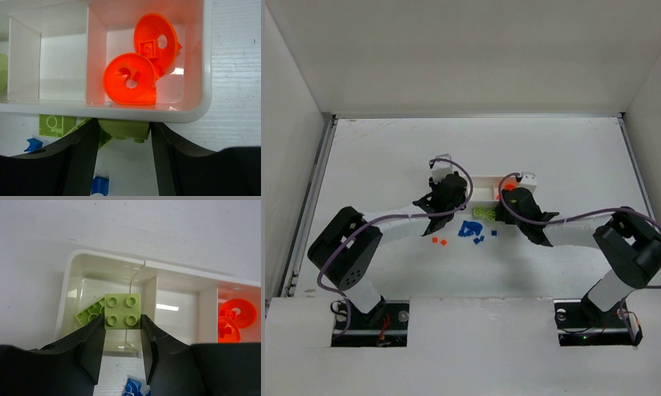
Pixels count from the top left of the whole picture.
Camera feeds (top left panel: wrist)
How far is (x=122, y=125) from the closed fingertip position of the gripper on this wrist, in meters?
0.028

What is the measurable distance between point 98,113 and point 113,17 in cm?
9.7

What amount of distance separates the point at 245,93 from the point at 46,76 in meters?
0.208

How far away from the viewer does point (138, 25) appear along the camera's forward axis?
0.465 feet

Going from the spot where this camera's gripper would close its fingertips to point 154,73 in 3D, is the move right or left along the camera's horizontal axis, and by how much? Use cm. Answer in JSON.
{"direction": "right", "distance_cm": 2.4}

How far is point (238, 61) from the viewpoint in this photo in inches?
5.51

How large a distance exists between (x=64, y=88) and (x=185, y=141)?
148mm

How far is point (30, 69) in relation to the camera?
0.587ft

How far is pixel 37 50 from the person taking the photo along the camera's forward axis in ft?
0.615

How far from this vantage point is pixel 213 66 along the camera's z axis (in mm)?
145

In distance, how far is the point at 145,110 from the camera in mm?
98

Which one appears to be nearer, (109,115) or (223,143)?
(109,115)

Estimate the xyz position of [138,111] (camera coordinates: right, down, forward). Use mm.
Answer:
(4, 7, 99)

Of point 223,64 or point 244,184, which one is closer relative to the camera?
point 244,184

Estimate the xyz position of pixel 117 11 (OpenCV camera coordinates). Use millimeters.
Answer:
(-12, -77, 140)

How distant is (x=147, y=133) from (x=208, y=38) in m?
0.074

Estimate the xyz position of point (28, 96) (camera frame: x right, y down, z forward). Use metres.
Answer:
(-0.114, -0.002, 0.178)

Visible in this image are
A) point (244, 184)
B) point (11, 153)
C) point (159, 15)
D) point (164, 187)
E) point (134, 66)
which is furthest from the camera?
point (11, 153)

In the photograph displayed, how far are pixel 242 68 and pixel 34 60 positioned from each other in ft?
0.702

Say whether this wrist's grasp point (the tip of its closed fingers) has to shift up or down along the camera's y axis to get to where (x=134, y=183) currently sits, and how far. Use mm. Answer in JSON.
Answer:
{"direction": "down", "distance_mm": 67}

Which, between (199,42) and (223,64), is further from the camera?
(223,64)

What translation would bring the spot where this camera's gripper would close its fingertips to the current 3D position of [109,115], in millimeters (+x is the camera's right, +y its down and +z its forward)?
(-9, -9, -44)

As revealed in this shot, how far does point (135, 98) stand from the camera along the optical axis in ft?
0.466

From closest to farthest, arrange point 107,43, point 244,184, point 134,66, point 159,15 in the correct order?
point 244,184 < point 159,15 < point 134,66 < point 107,43

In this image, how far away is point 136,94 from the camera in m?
0.142

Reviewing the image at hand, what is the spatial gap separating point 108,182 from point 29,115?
0.129 meters

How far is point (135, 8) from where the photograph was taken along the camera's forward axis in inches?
5.25
